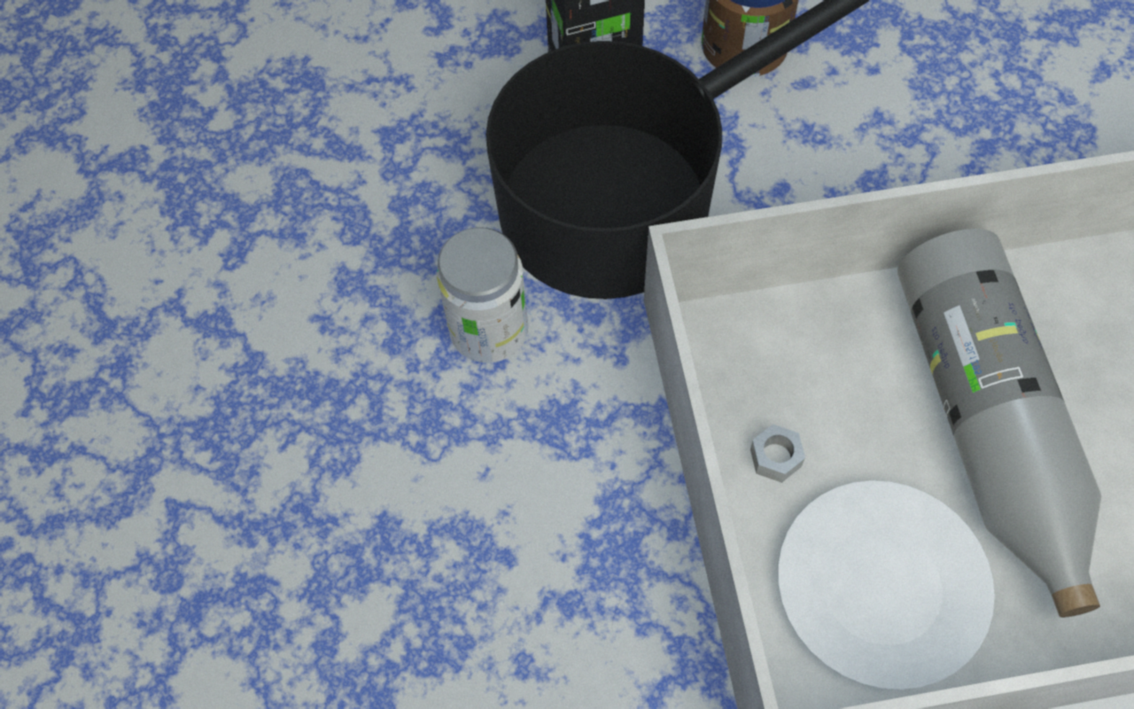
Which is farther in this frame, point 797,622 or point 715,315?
point 715,315

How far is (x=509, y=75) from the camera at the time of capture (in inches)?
46.73

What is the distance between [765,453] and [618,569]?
158mm

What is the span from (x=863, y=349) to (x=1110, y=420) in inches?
8.25

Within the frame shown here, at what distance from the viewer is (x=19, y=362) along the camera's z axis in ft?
3.450

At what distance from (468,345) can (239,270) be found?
0.238m

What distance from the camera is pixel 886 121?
1.151 m

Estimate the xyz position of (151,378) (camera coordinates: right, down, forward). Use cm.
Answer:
(-36.1, 2.1, 104.2)

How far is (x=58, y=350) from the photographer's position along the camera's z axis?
3.466ft

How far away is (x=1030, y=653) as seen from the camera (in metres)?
0.914

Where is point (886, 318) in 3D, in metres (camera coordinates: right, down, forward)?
(0.280, -0.031, 1.050)

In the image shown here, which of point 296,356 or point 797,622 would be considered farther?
point 296,356

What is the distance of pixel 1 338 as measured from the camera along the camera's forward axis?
106.3cm

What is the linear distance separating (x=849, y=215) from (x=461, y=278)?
0.322m

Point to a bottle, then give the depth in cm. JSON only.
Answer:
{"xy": [1005, 410], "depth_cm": 91.5}

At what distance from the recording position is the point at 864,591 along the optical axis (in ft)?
3.067

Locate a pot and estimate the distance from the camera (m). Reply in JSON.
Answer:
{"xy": [615, 151], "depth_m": 1.137}

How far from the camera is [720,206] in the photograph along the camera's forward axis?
1.111 meters
